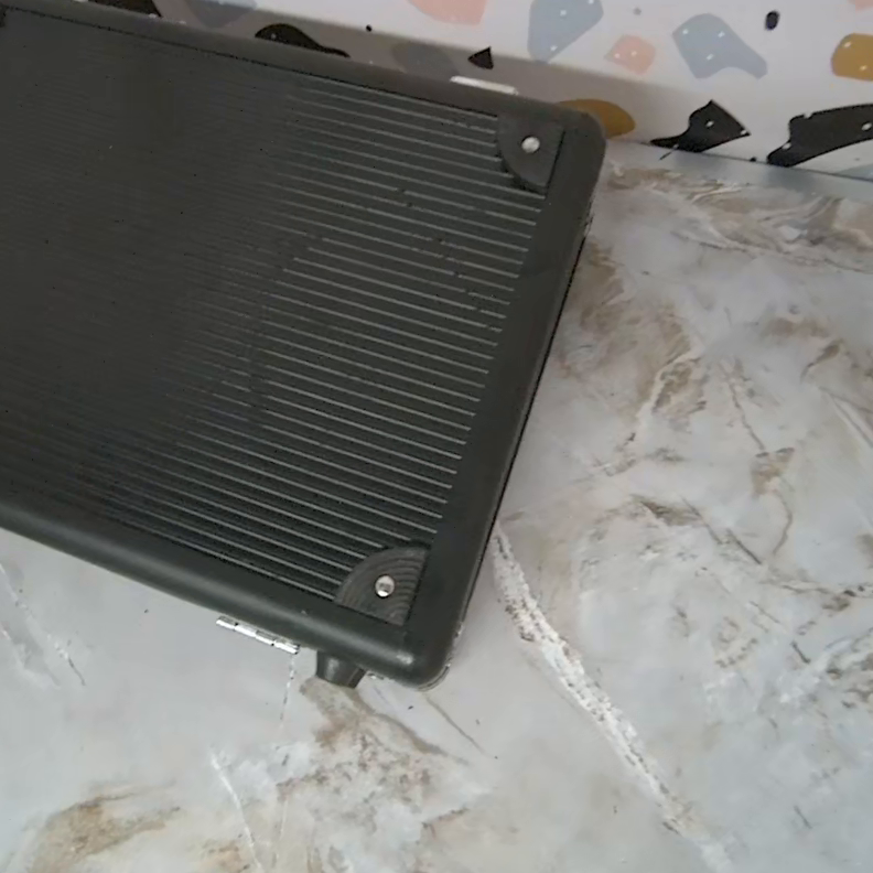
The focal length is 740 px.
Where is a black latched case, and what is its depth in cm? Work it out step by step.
Location: (172, 311)
Edge pixels: (85, 558), (257, 40)
Span in the image = sqrt((257 - 85)**2 + (558 - 40)**2) = 546 px
True span ~ 20.1 cm
Depth = focal length * true span / span in the image = 740 * 20.1 / 546 = 27.2 cm
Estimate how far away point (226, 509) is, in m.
0.255
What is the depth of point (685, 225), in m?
0.321
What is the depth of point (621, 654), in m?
0.286
